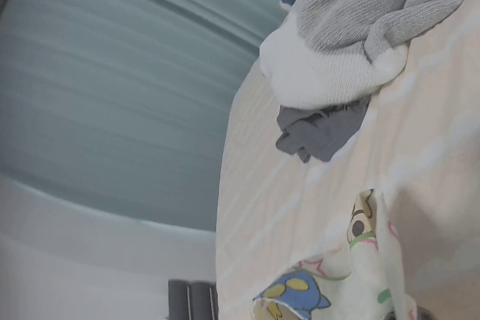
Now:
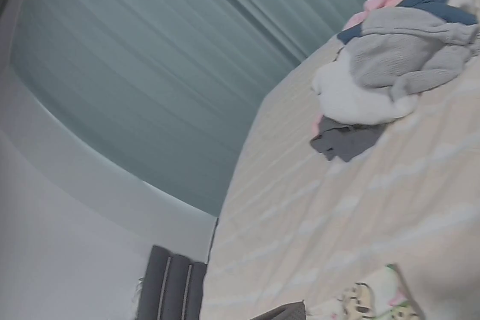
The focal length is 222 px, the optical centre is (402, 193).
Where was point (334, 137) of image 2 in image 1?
[302, 132]
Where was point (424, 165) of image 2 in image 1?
[443, 151]
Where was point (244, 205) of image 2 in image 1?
[232, 229]
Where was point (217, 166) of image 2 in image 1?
[208, 182]
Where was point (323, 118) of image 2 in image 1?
[282, 109]
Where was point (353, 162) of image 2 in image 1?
[335, 161]
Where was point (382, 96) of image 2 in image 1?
[354, 56]
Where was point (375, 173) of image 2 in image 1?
[369, 175]
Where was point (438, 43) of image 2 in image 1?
out of view
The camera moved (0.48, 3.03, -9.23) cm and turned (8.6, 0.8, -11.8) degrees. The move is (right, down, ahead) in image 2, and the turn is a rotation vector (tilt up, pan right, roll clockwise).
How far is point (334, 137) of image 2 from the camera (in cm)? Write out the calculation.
In image 1: (302, 132)
Lens distortion: too large to triangulate
Estimated depth ≈ 31.8 cm
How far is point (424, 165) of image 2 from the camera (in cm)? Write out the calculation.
In image 1: (443, 151)
Lens distortion: small
With the camera's turn undone = (443, 151) rotated by (-8.6, -0.8, 11.8) degrees = (443, 193)
Shift in y = 193 - 165 = 28 px
Pixels from centre = 193 - 193 = 0 px
Depth = (focal length × move down - pixels from centre × move ahead) / shift = (222 × 3.03 - 0 × (-9.23)) / 28 = (672.66 - 0) / 28 = 672.66 / 28 = 24.0 cm
